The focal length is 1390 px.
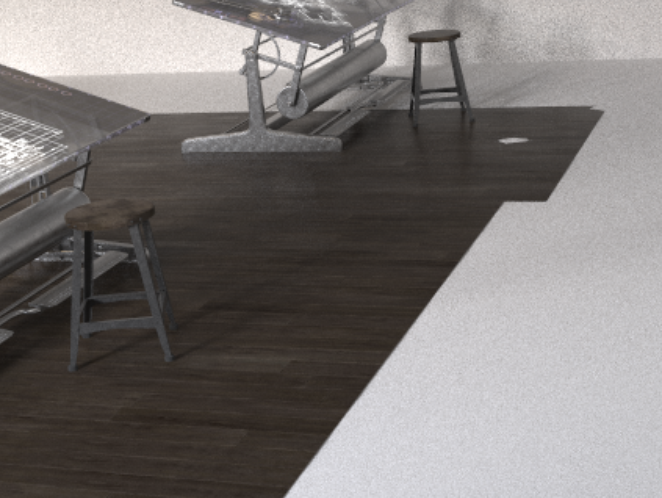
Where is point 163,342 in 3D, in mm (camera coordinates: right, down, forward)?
(-584, 320, 4889)

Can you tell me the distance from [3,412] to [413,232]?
218 cm

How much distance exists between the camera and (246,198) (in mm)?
6927

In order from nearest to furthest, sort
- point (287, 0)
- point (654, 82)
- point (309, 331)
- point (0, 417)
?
point (0, 417) < point (309, 331) < point (287, 0) < point (654, 82)

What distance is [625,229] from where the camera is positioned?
589 cm

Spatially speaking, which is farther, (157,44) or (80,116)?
(157,44)

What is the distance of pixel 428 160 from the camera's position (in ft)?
24.1

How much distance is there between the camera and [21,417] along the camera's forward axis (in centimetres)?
454

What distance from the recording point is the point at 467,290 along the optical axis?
5336 mm

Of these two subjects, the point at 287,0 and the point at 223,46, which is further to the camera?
the point at 223,46

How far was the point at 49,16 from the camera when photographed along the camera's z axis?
435 inches

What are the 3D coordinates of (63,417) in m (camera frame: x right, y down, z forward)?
(-0.86, 0.53, 4.51)

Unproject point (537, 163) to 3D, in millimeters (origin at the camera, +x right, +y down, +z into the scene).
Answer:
(1054, -437, 7077)

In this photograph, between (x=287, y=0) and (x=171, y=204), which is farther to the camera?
(x=287, y=0)

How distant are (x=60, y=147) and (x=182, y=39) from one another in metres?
5.49

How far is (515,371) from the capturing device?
455cm

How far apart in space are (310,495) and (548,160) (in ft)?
12.0

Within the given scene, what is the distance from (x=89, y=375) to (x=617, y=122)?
13.2 feet

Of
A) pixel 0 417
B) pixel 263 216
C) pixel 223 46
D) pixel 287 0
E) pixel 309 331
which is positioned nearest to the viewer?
pixel 0 417

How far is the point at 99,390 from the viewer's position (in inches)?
185

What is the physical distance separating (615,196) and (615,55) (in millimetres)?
3563

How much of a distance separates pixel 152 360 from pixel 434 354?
0.99 meters

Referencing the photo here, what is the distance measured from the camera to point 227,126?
867cm
